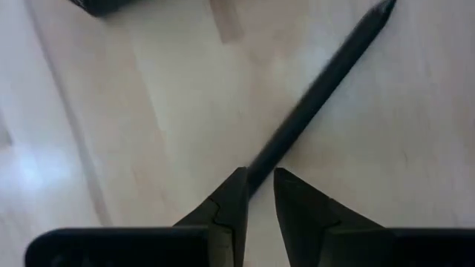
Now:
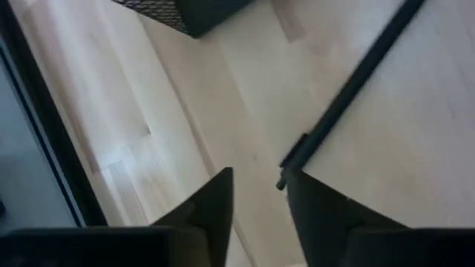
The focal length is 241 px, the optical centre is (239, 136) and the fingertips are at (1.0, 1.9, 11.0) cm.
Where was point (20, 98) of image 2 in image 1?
out of view
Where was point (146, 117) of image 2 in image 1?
[9, 121]
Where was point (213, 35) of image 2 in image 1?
[120, 16]
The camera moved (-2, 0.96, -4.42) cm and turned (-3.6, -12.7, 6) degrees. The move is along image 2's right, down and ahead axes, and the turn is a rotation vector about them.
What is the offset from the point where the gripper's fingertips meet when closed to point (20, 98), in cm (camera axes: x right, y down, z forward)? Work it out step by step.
Same point in image 1: out of view, so can't triangulate
Depth by eye ~ 23.3 cm
Right of the camera ~ -21.5 cm
Down from the camera ~ -3.7 cm
Offset = (right, down, depth) - fingertips = (-21.5, -3.7, 23.3) - (1.0, 1.9, 11.0) = (-22.5, -5.6, 12.3) cm
Would closing now pinch that exact spot? no
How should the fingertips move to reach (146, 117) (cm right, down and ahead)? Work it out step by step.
Same point in image 1: (9, 121)
Lens distortion: small
Corrected for the turn = (9, 121) rotated by (3.6, 12.7, -6) degrees = (93, 127)
Disparity in x = 93 - 146 = -53 px
Pixels from centre = 93 - 239 = -146 px
Depth = (focal length * move right - pixels from centre * move ahead) / disparity = (241 * (-2) - (-146) * (-4.42)) / (-53) = (-482 - 645.32) / (-53) = -1127.32 / (-53) = 21.3 cm
Right of the camera = (x - centre x) * depth / focal length = (146 - 239) * 21.3 / 241 = -8.2 cm
Down from the camera = (y - centre y) * depth / focal length = (117 - 136) * 21.3 / 241 = -1.7 cm
Offset = (right, down, depth) - fingertips = (-8.2, -1.7, 21.3) - (1.0, 1.9, 11.0) = (-9.2, -3.6, 10.3) cm
Would closing now pinch that exact spot? no
